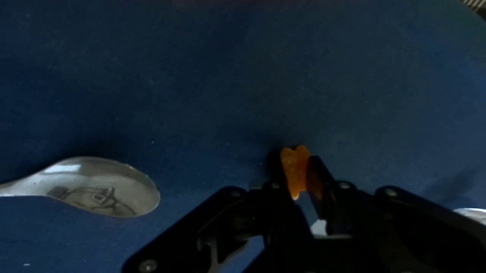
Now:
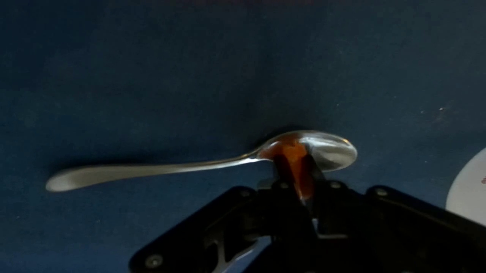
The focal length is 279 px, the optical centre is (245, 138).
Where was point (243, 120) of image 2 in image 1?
[8, 141]
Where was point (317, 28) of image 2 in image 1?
[111, 44]
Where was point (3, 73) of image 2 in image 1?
out of view
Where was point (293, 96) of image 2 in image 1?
[85, 122]
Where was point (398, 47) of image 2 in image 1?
[224, 88]
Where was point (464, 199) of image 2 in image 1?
hidden
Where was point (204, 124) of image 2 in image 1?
out of view
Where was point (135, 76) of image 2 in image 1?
out of view
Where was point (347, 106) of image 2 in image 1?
[164, 145]
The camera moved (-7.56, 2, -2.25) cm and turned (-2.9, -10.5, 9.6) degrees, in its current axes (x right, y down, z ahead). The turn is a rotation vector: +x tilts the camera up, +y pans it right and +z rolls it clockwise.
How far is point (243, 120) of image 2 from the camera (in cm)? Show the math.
Same point in image 1: (8, 141)
Lens distortion: small
Corrected for the turn = (8, 141) rotated by (2.9, 10.5, -9.6) degrees = (87, 158)
Shift in x = 87 - 243 = -156 px
Pixels from centre = 87 - 245 = -158 px
Depth = (focal length * move right - pixels from centre * move ahead) / shift = (279 * (-7.56) - (-158) * (-2.25)) / (-156) = (-2109.24 - 355.5) / (-156) = -2464.74 / (-156) = 15.8 cm
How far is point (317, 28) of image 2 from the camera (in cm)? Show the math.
Same point in image 1: (111, 44)
Lens distortion: small
Corrected for the turn = (111, 44) rotated by (2.9, 10.5, -9.6) degrees = (154, 54)
Shift in x = 154 - 317 = -163 px
Pixels from centre = 154 - 245 = -91 px
Depth = (focal length * move right - pixels from centre * move ahead) / shift = (279 * (-7.56) - (-91) * (-2.25)) / (-163) = (-2109.24 - 204.75) / (-163) = -2313.99 / (-163) = 14.2 cm
